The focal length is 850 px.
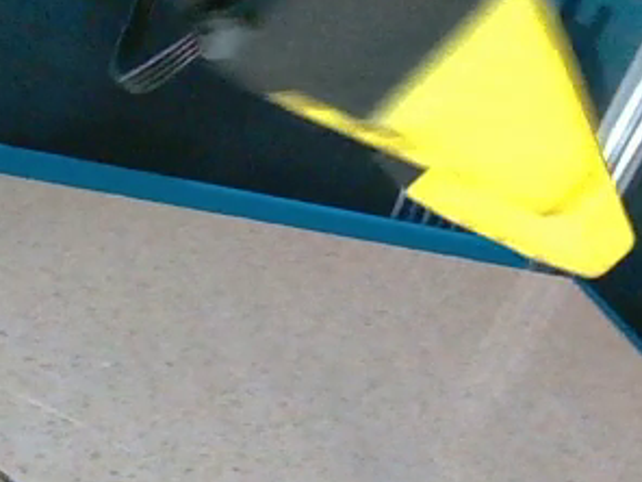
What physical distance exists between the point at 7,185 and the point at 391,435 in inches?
13.38

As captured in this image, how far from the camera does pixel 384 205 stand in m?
0.88

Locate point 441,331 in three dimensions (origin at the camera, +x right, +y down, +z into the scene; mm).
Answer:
(97, 73, 681)

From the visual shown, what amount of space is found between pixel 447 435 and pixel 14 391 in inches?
10.76

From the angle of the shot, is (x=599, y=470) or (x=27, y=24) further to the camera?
(x=27, y=24)

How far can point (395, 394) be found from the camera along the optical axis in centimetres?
57.5

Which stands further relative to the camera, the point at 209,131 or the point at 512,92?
the point at 209,131

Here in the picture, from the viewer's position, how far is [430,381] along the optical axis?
1.999ft

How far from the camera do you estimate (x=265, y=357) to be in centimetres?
56.0

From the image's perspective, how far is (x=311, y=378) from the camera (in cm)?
55.5

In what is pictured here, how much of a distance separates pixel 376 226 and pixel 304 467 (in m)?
0.38

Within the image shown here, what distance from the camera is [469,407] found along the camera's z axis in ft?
1.95

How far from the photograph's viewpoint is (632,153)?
891 millimetres

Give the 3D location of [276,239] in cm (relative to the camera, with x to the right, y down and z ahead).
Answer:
(-3.7, 0.0, 72.0)

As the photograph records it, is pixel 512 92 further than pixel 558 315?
No

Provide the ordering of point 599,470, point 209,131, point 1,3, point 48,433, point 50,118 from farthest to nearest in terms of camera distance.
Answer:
point 209,131, point 50,118, point 1,3, point 599,470, point 48,433

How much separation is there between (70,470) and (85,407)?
5.0 centimetres

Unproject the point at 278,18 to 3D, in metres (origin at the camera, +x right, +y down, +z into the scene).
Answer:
(-0.008, -0.040, 0.158)

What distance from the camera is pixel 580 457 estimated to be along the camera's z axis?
587mm

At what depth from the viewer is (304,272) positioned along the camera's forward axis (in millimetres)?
689

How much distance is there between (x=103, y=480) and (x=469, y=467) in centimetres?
23.5

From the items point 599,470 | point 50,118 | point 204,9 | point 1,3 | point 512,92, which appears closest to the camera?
point 512,92
